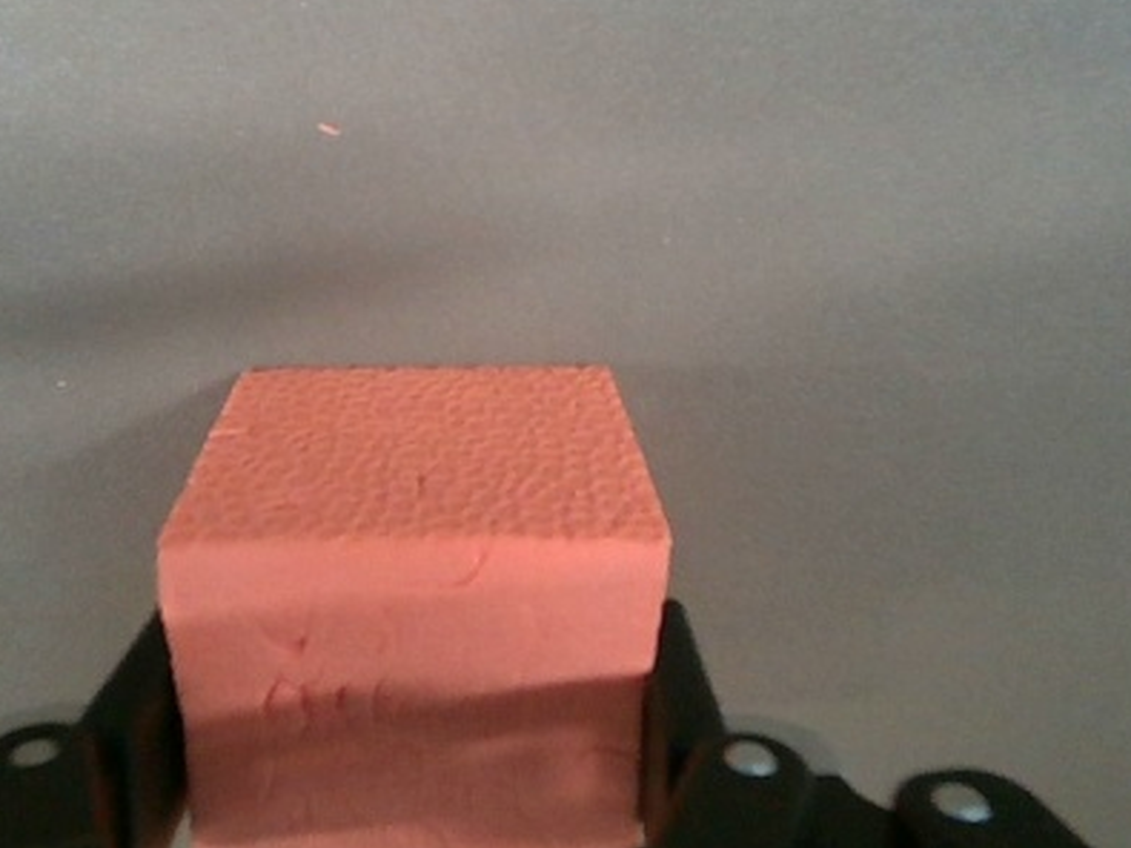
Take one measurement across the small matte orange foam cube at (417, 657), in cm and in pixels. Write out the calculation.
True size ≈ 5.6 cm
Opposite edges: (176, 657), (651, 657)
Size in the image = 651 - 176 = 475 px
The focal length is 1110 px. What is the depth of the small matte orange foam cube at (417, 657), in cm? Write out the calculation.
Distance from the camera = focal length × true size / size in the image = 1110 × 5.6 / 475 = 13.1 cm
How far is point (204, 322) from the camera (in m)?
0.177
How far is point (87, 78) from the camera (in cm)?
16.7
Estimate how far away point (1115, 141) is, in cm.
17.6
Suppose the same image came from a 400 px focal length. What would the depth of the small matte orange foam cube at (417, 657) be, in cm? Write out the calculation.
Distance from the camera = focal length × true size / size in the image = 400 × 5.6 / 475 = 4.7 cm
